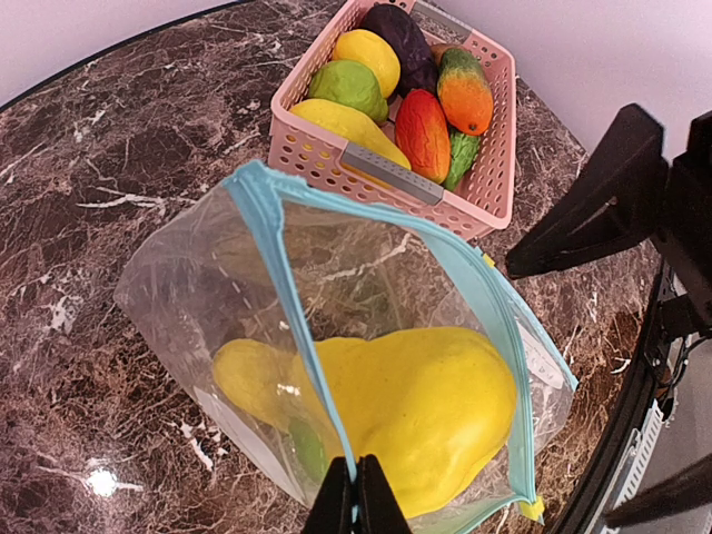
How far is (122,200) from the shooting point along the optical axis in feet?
0.915

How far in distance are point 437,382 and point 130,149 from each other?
0.324m

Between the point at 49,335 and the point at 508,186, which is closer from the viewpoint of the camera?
the point at 49,335

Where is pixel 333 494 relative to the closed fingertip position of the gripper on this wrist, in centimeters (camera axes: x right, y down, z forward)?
(-0.5, -0.6, -2.1)

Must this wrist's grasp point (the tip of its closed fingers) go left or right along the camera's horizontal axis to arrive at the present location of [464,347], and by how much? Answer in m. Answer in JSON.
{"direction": "right", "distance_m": 0.034}

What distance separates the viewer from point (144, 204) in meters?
0.285

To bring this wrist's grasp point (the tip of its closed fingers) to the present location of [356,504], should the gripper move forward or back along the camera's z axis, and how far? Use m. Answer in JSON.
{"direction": "back", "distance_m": 0.019}

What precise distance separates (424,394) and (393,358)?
1.9cm

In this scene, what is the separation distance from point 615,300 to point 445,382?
476mm

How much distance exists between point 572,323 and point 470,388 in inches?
14.51

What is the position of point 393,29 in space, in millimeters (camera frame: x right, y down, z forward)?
(53, -268, 370)

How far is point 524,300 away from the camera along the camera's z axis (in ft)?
1.231

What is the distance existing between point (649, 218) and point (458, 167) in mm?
252

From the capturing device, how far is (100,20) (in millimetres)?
305

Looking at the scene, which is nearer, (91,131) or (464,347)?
(464,347)

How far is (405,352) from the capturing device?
0.379 ft

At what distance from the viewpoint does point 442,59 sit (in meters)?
0.372

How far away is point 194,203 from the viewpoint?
0.298 m

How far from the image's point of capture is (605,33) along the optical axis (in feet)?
1.403

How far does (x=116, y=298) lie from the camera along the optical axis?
252 mm

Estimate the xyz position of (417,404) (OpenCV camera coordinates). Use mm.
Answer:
(20, 37, 100)

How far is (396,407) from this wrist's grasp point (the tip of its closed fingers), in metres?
0.021

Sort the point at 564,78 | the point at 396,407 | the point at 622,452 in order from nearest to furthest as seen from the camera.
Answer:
the point at 396,407 < the point at 622,452 < the point at 564,78

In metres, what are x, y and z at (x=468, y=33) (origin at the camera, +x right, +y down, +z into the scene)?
(0.154, -0.294, 0.401)

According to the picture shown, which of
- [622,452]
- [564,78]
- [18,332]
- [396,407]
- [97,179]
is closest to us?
[396,407]

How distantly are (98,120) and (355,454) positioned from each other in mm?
364

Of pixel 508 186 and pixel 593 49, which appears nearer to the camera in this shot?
pixel 508 186
